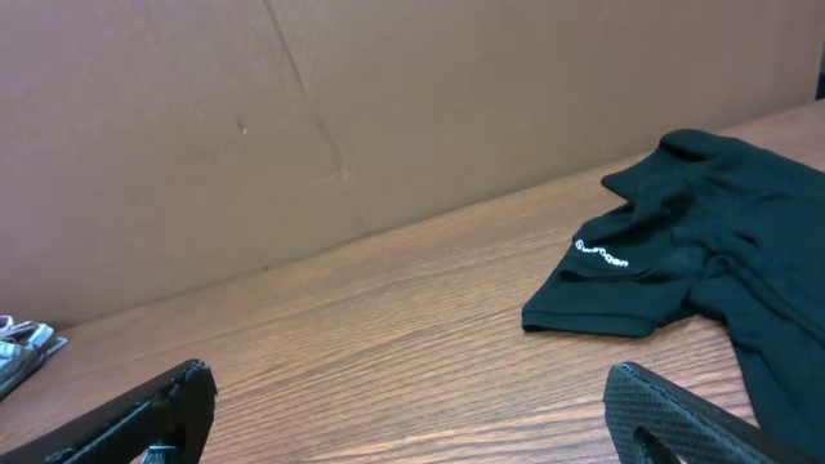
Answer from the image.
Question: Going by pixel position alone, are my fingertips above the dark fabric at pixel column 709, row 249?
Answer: No.

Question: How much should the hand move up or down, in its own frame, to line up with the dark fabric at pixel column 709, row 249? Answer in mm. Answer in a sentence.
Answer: The up/down move of the end effector in its own frame that lines it up with the dark fabric at pixel column 709, row 249 is 84 mm down.

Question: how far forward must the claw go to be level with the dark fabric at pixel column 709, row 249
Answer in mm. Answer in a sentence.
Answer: Projected onto the approach axis, the distance from the fingertips to the dark fabric at pixel column 709, row 249 comes to 233 mm.

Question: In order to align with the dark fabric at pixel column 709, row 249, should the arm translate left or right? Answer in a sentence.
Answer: To grasp the dark fabric at pixel column 709, row 249, the jaws have to slide right.

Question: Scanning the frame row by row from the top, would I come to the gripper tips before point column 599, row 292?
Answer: No.

